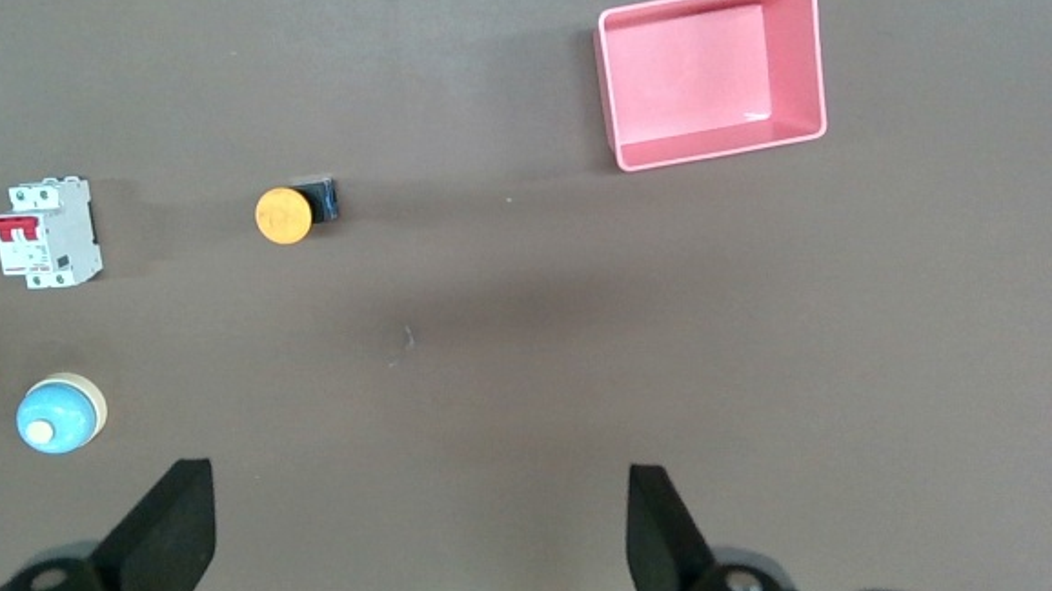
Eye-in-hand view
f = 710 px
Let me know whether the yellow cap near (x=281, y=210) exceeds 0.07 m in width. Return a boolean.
false
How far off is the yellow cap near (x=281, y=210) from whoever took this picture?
47.4 cm
